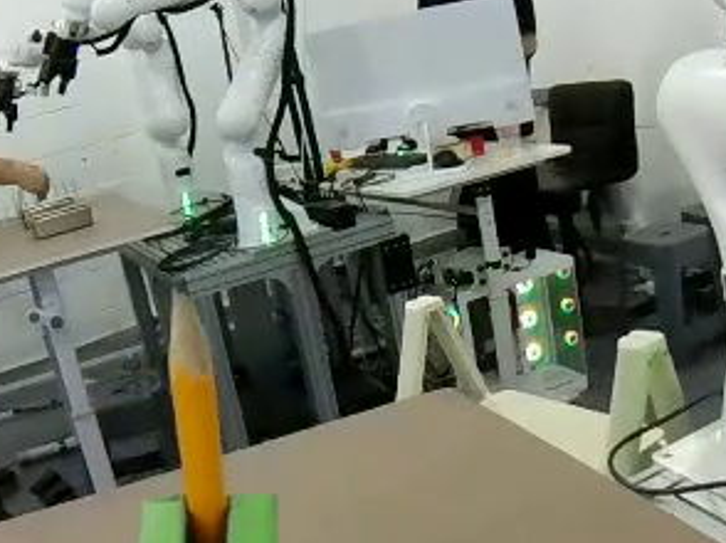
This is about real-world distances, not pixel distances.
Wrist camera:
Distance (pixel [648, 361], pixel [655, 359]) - 0.02 m
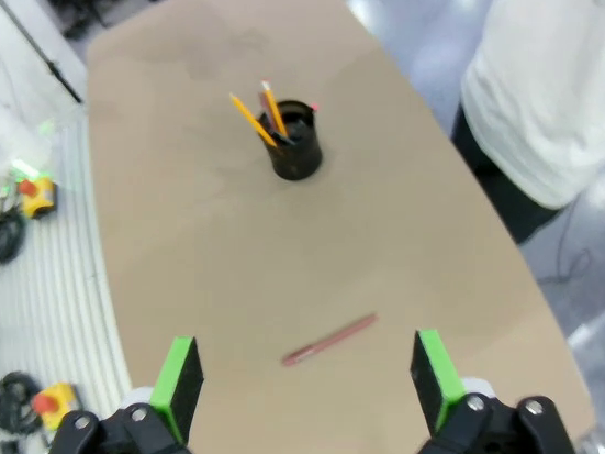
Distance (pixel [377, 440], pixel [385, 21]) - 2.15 m
